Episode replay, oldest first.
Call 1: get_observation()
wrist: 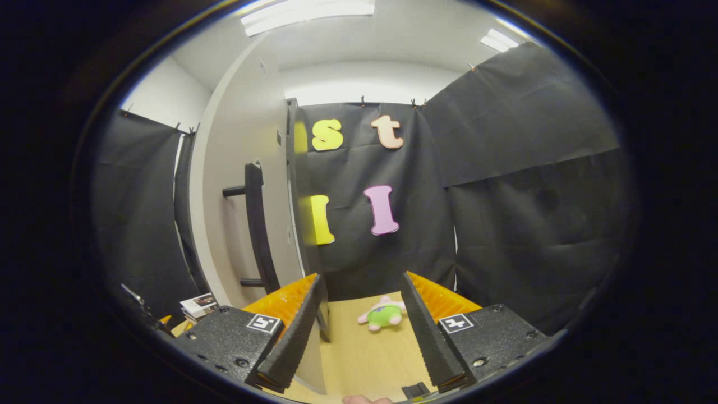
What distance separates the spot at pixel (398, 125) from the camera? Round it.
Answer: roughly 40 inches
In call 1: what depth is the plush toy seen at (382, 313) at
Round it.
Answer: roughly 22 inches
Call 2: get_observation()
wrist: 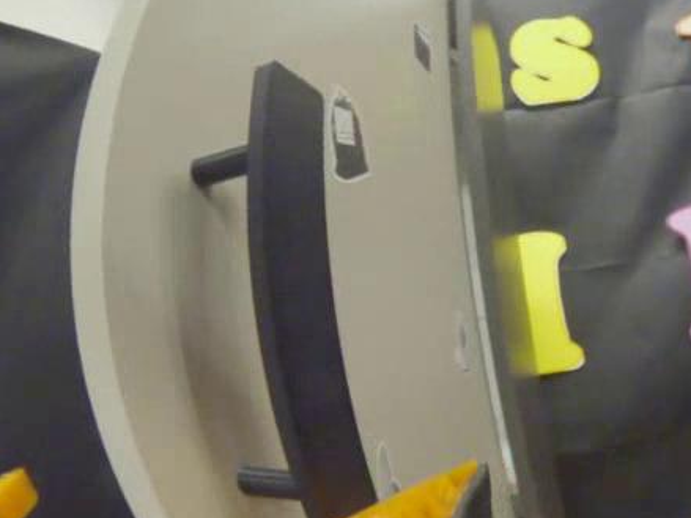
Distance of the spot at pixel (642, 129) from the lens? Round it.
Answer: roughly 32 inches
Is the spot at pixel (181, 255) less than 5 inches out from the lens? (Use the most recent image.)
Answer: no
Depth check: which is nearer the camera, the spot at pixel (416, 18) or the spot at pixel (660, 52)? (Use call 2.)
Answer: the spot at pixel (416, 18)
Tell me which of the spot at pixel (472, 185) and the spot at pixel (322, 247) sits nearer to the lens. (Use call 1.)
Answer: the spot at pixel (472, 185)
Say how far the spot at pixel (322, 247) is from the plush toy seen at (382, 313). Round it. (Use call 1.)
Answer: roughly 20 inches
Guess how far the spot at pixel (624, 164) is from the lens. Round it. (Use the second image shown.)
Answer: roughly 33 inches
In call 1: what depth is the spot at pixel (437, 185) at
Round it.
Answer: roughly 38 inches
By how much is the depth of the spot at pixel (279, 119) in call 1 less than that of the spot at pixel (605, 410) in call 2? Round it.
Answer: 17 inches
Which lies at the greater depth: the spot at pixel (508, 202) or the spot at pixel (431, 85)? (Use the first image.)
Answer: the spot at pixel (431, 85)
